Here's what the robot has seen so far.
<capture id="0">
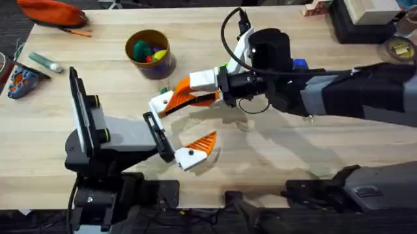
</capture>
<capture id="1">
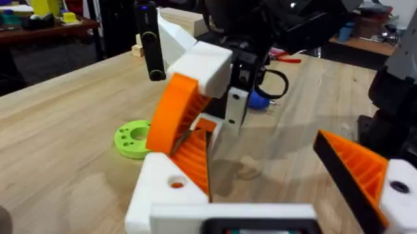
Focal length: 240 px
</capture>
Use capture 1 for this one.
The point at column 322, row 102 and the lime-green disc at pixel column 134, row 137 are 46.4 cm apart.
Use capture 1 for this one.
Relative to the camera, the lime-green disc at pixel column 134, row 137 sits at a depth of 42.3 cm.
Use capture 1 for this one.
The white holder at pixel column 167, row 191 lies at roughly 10.4 cm from the camera.
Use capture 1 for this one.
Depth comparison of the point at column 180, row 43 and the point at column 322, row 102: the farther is the point at column 322, row 102.
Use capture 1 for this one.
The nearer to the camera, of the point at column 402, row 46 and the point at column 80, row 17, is the point at column 402, row 46.
